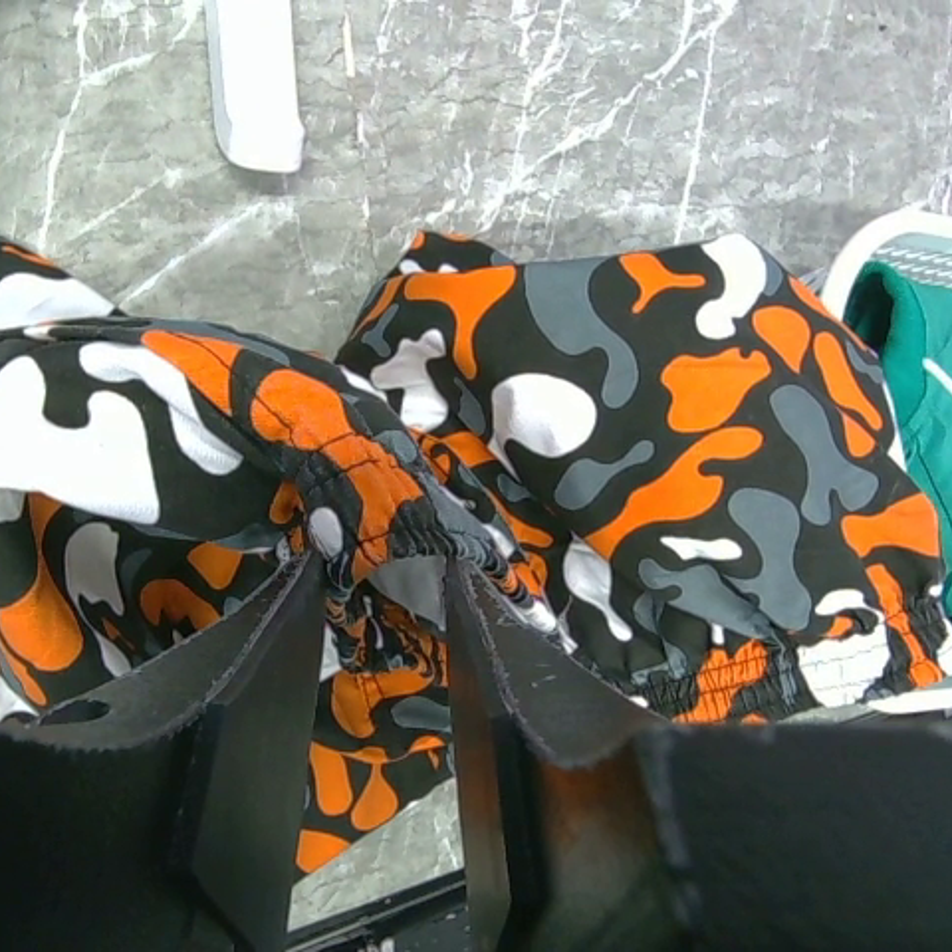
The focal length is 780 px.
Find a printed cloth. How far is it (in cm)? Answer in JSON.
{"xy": [42, 480], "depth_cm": 16.2}
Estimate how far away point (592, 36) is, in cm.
38.9
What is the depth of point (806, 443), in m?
0.261
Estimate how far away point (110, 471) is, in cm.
16.1
